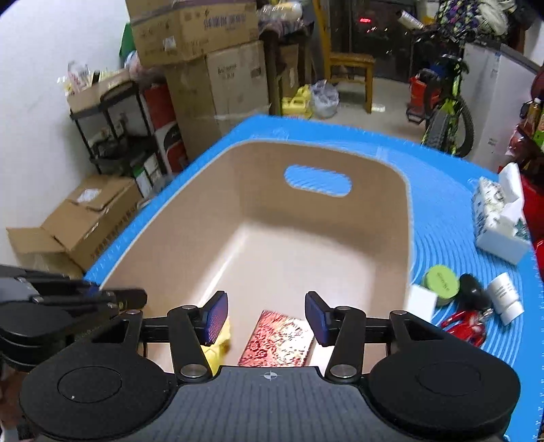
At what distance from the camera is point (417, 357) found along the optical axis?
0.056m

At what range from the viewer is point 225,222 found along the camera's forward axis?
1.027ft

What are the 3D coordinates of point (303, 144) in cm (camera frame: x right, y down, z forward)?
(3.6, -10.5, 26.8)

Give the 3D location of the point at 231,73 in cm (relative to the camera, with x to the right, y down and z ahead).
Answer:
(-15.3, -64.7, 83.3)

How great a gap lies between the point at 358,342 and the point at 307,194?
252 mm

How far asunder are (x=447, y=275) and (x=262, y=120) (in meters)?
0.543

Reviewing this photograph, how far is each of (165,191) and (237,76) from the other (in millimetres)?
715

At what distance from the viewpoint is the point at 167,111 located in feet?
3.141

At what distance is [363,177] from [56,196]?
1288mm

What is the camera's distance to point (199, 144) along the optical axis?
41.05 inches

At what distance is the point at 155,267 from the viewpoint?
21.8 cm

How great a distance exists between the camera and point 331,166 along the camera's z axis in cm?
27.3

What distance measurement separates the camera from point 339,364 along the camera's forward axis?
0.061 metres

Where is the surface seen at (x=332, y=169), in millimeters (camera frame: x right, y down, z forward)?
(70, -78, 275)

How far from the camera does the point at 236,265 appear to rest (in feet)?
1.028

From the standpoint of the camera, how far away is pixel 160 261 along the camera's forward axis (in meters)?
0.223

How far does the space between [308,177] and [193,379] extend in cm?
40.5

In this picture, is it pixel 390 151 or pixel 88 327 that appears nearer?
pixel 88 327

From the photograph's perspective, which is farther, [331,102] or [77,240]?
[331,102]

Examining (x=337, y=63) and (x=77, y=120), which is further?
(x=337, y=63)

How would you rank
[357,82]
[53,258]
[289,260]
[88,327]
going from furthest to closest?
[357,82]
[53,258]
[289,260]
[88,327]

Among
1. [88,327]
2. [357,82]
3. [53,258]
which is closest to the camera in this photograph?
[88,327]

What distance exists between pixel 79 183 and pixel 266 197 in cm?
117.0
